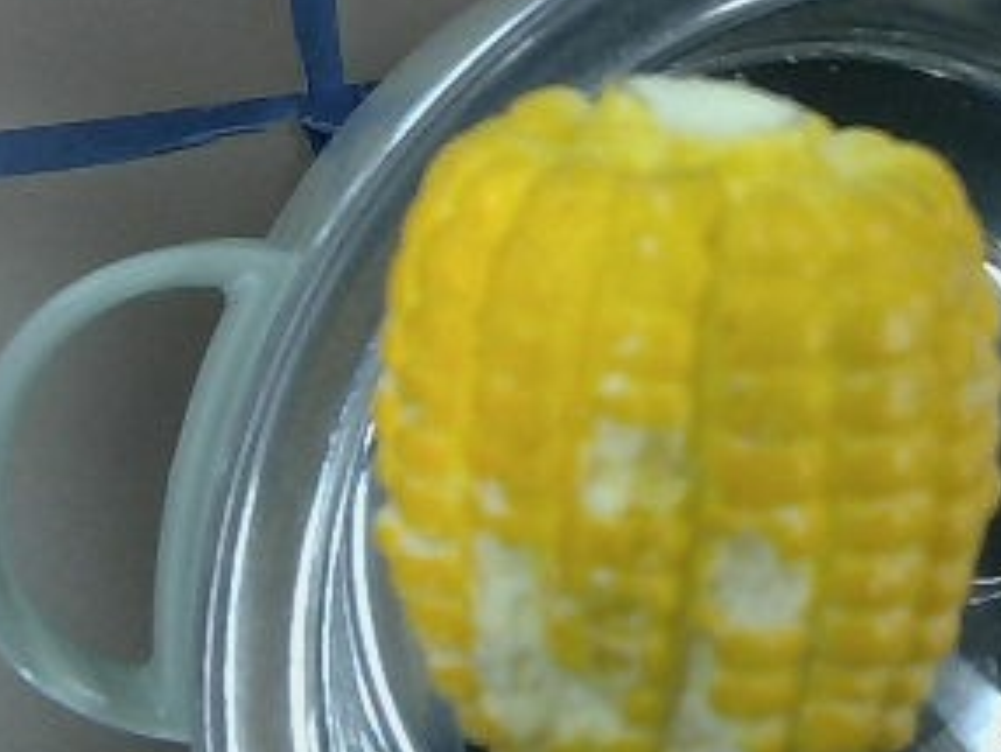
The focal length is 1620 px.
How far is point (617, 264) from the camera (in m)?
0.123
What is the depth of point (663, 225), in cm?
12.5
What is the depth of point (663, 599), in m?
0.123
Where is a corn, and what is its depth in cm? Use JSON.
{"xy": [684, 414], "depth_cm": 12.1}
